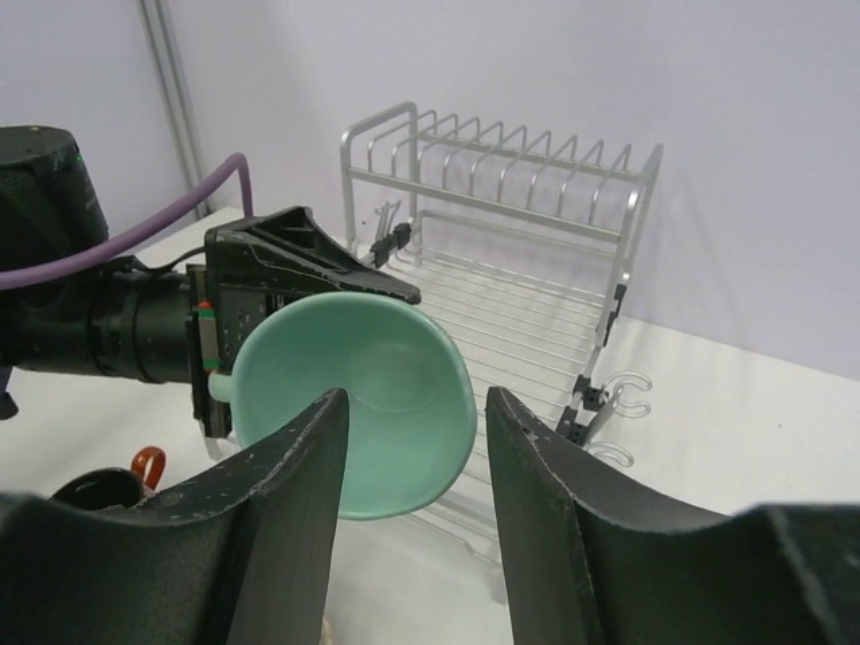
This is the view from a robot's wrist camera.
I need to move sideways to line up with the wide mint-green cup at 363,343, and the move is 2.3 centimeters left.
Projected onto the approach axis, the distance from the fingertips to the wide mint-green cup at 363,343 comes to 5.1 centimeters.
